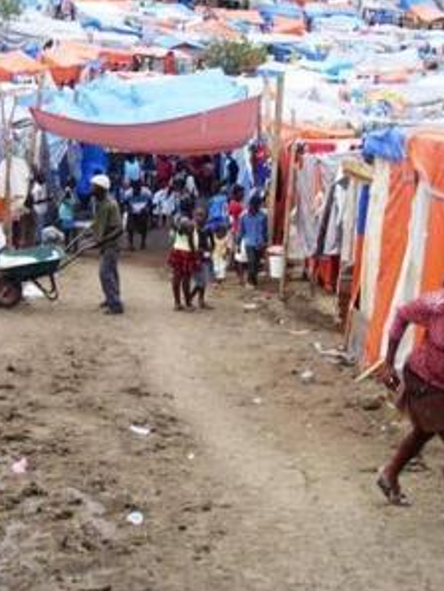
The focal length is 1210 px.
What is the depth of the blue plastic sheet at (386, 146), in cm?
938.3
